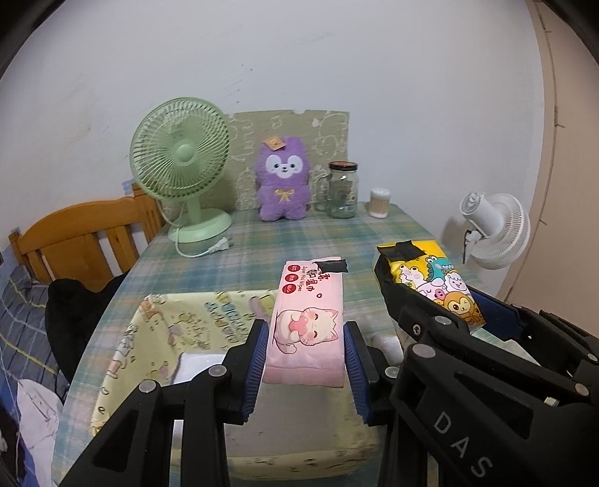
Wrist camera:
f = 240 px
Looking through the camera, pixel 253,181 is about sixty-five centimetres away.
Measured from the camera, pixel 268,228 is fifty-six centimetres away.
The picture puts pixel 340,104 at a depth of fifty-eight centimetres.
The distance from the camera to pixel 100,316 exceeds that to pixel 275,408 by thirty-seven centimetres.
